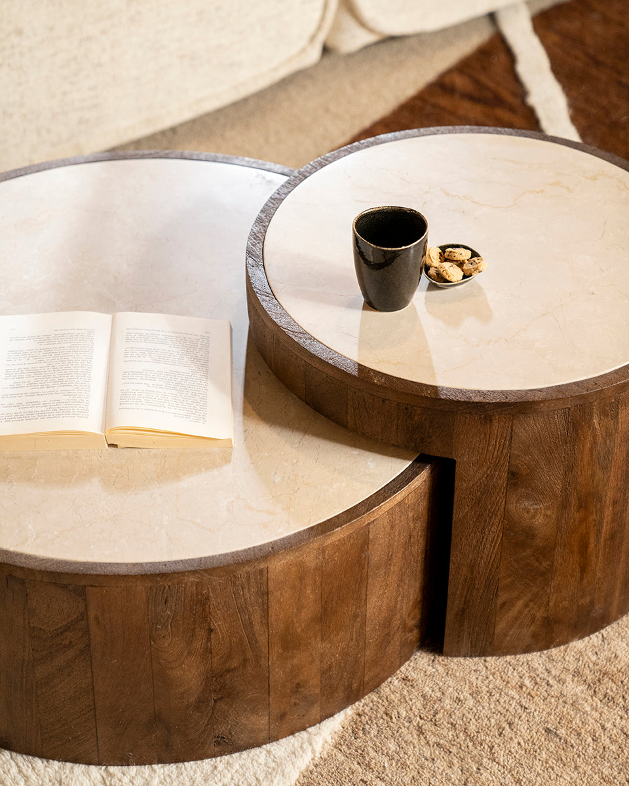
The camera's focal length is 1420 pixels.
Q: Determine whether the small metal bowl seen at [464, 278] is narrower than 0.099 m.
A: Yep.
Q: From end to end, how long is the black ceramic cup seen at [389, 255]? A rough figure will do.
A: 0.1 m.
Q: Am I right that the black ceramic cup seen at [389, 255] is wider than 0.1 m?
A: Nope.
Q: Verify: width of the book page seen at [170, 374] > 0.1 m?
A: Yep.
